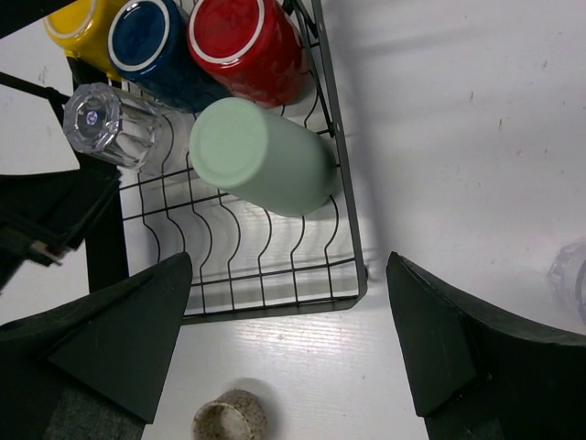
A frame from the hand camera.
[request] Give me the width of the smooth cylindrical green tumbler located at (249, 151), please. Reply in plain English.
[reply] Around 6.3 centimeters across.
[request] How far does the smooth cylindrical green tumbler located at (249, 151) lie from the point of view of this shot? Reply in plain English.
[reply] Around 22.8 centimeters.
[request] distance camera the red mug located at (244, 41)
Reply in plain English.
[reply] The red mug located at (244, 41) sits about 28.2 centimeters away.
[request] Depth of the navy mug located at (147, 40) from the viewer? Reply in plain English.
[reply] 31.4 centimeters from the camera.
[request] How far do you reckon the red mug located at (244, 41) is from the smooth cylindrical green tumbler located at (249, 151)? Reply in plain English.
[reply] Roughly 11.1 centimeters.
